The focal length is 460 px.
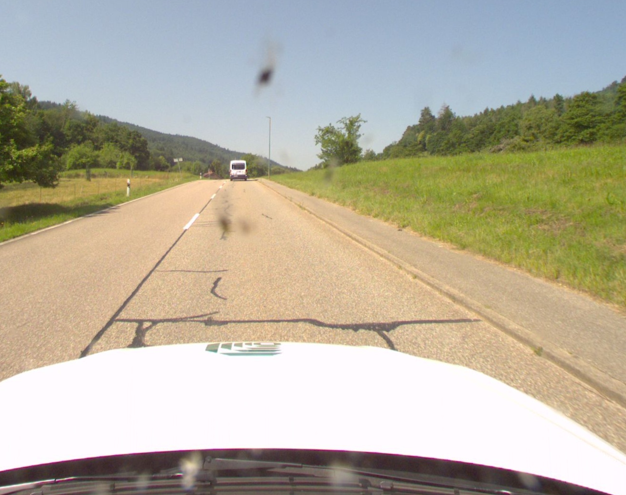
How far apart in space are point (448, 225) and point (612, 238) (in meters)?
3.20

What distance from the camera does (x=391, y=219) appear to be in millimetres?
12339

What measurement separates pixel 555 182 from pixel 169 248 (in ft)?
25.1

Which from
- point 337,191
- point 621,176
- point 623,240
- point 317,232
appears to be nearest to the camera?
point 623,240

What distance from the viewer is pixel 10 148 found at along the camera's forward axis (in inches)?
516

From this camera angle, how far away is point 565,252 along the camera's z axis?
22.2ft

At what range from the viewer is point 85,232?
11224 millimetres

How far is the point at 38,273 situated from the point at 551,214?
8.21m

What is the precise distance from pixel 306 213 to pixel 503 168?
19.9 ft

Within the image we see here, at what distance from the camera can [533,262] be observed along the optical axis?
6850 mm

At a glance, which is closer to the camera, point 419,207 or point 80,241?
point 80,241

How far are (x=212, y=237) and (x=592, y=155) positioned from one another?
8.87 meters

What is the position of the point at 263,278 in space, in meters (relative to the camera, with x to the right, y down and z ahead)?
(-0.75, 0.41, 6.66)

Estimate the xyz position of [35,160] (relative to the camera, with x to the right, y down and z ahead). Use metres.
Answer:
(-9.65, -2.88, 14.52)

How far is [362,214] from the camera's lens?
14.4 m

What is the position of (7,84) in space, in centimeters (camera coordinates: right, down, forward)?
(-1148, -592, 1513)

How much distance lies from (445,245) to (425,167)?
881 centimetres

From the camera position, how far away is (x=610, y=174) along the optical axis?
9.15 meters

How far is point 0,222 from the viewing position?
13681 mm

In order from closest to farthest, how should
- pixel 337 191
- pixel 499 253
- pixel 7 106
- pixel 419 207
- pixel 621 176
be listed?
pixel 499 253 < pixel 621 176 < pixel 419 207 < pixel 7 106 < pixel 337 191

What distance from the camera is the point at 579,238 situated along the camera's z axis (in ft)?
23.0

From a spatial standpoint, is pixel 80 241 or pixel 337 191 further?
pixel 337 191

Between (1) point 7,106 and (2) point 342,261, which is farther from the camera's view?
(1) point 7,106
